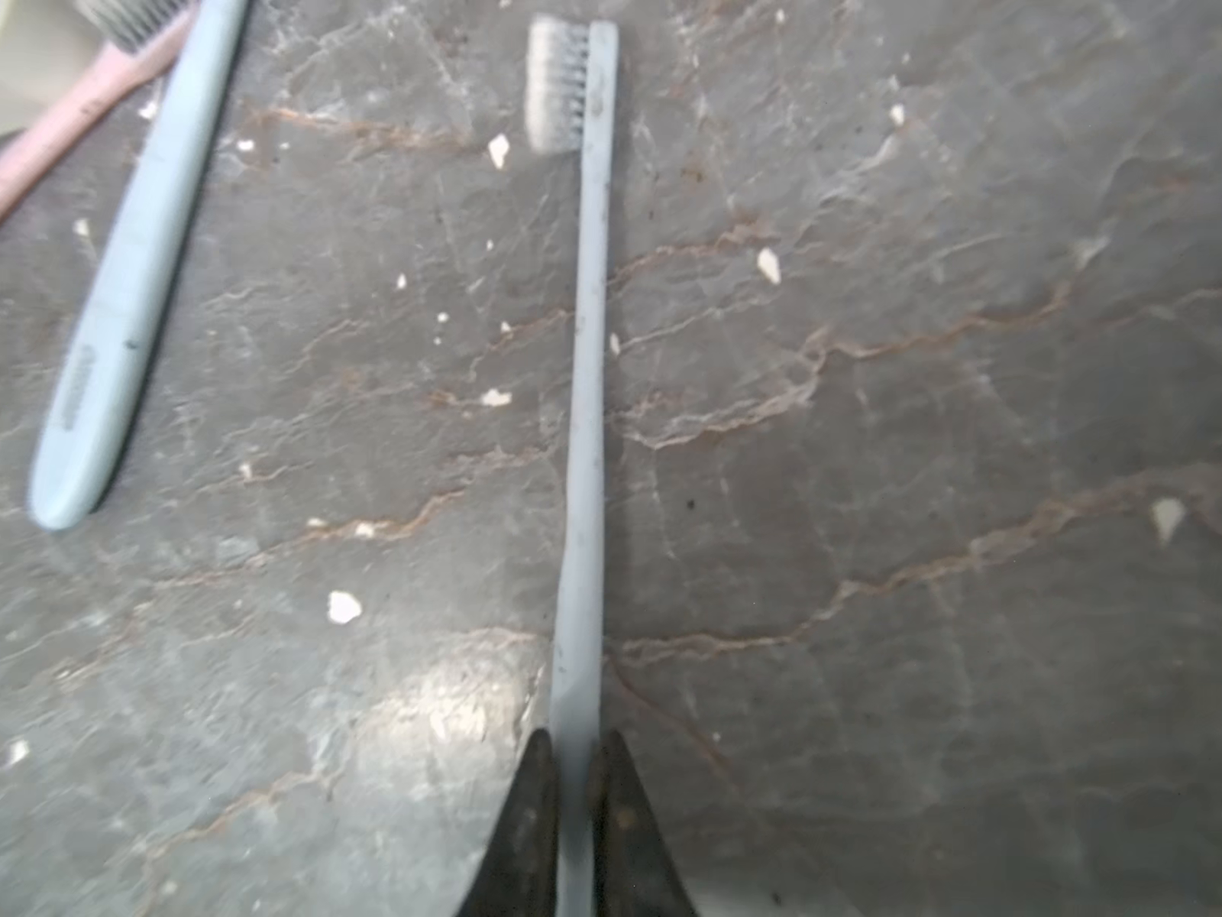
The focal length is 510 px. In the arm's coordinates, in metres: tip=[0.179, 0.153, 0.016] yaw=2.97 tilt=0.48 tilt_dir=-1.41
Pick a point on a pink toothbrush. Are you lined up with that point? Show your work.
Pink toothbrush: pixel (17, 170)
Where the gripper would land: (594, 726)
Offset right in the picture: about -0.138 m
Offset up in the picture: about 0.114 m
Picture right, in the arm's axes = (cos(yaw), sin(yaw)) = (cos(2.97), sin(2.97)) = (-0.985, 0.171)
Picture up, in the arm's axes = (-sin(yaw), cos(yaw)) = (-0.171, -0.985)
Move = offset right * picture right + offset up * picture up = -0.138 * (-0.985, 0.171) + 0.114 * (-0.171, -0.985) = (0.116, -0.136) m
Target = tip + move = (0.179, 0.153) + (0.116, -0.136) = (0.295, 0.017) m
Distance to move = sqrt(0.116^2 + (-0.136)^2) = 0.179 m
Lined up (within 0.02 m)? 0.179 >= 0.02, so no
